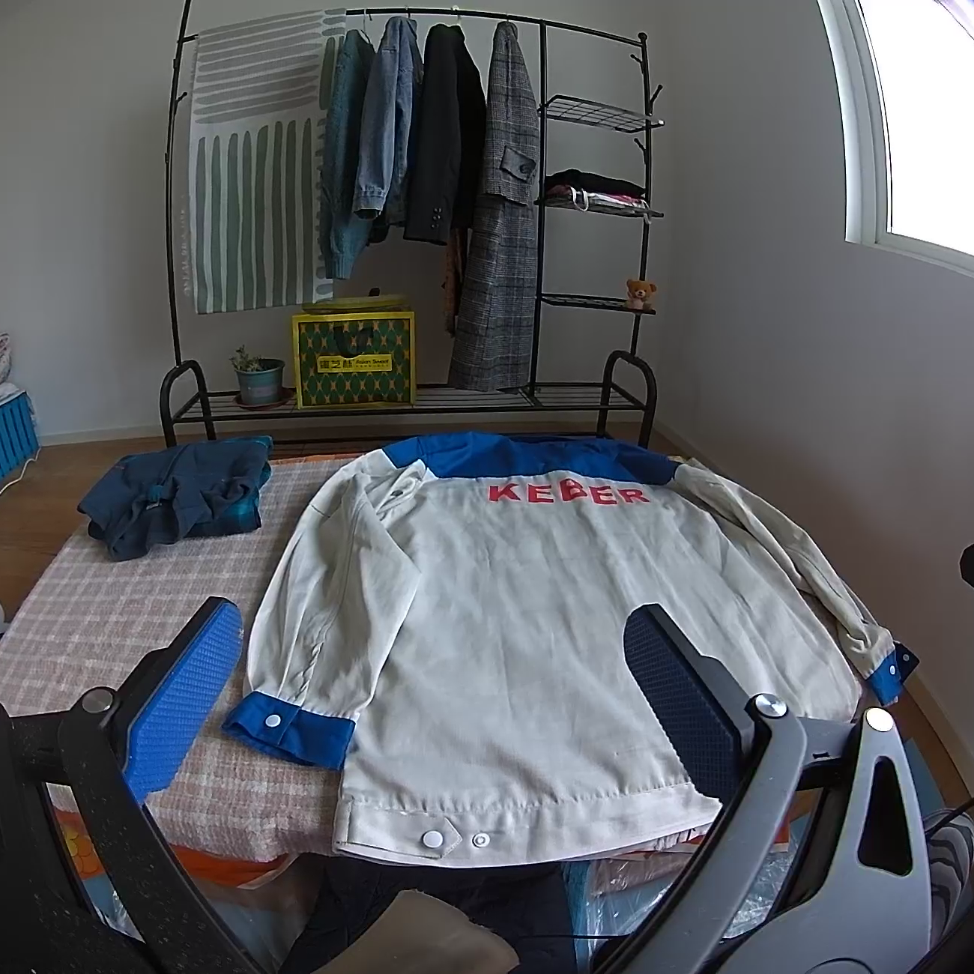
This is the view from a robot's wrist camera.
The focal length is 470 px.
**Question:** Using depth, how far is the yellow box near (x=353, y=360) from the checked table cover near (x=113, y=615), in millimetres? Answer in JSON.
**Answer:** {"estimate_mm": 905}

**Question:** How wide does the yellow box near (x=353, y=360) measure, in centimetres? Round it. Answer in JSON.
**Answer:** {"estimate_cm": 33}

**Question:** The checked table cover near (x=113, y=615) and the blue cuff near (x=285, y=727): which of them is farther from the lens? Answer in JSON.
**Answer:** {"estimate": "checked table cover"}

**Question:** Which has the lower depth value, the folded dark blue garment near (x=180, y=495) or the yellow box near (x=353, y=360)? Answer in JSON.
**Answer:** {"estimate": "folded dark blue garment"}

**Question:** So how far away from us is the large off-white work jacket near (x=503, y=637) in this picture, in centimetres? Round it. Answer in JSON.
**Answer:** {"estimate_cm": 43}

